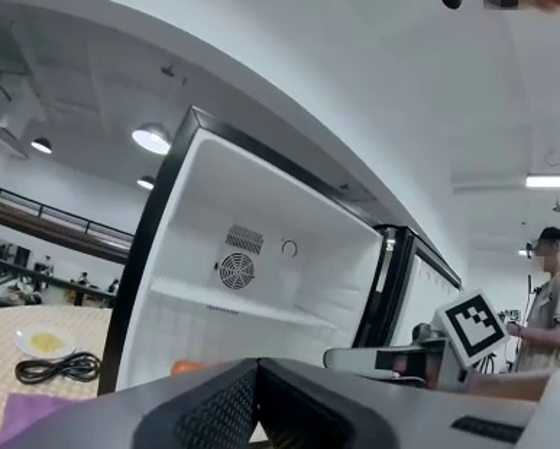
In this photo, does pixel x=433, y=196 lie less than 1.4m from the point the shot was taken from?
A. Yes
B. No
B.
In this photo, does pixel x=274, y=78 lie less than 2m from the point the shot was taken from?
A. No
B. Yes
B.
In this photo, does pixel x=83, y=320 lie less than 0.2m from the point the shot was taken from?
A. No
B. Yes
A.
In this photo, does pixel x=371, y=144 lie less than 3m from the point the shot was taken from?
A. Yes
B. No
A.
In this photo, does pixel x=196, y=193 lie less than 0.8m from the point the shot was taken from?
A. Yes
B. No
A.
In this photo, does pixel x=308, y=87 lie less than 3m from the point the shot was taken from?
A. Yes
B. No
A.
